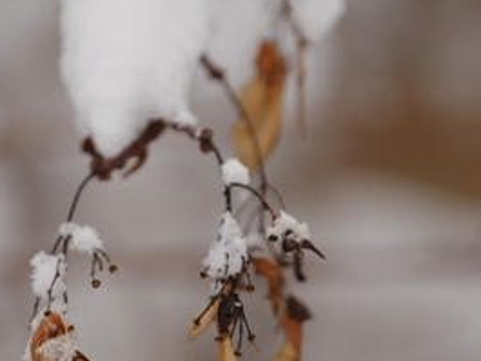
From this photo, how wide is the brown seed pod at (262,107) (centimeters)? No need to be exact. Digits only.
1
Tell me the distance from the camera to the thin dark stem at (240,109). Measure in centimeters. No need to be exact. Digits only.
13
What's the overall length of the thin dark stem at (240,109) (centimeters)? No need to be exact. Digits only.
3
